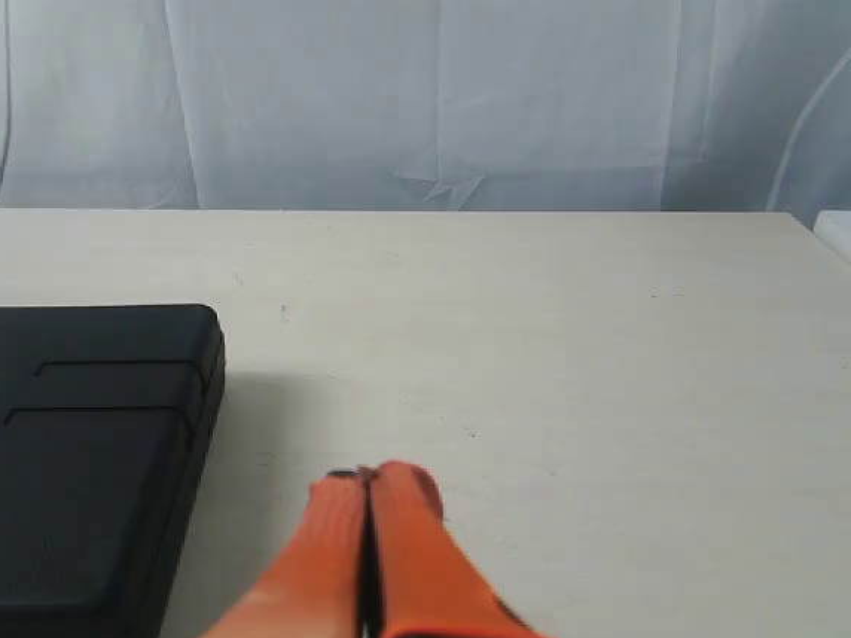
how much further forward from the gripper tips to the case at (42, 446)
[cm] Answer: 18.4
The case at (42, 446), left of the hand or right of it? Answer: left
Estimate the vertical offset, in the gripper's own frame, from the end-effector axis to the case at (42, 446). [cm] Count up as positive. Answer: -9.0
